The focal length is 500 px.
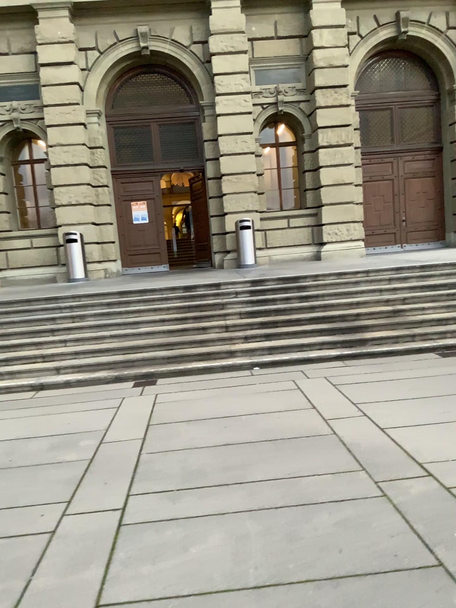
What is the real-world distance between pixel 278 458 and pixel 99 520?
4.62 feet

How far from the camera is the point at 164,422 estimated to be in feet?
16.0

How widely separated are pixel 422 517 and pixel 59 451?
2.96m

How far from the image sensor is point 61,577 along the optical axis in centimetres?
263

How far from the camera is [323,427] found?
4.47m

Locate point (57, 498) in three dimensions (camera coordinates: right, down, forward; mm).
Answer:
(-1183, 1402, 3510)

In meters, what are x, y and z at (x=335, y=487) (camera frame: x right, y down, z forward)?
(0.72, 1.27, 3.37)

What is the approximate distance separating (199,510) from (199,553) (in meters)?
0.46

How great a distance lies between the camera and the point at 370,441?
4.08 m

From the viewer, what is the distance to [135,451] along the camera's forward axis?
167 inches

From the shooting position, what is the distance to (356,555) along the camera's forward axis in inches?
103

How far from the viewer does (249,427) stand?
4609 millimetres

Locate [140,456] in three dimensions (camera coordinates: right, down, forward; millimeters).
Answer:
(-714, 1304, 4145)

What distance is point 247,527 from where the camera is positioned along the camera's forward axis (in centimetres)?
295

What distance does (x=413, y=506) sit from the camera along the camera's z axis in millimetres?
3053
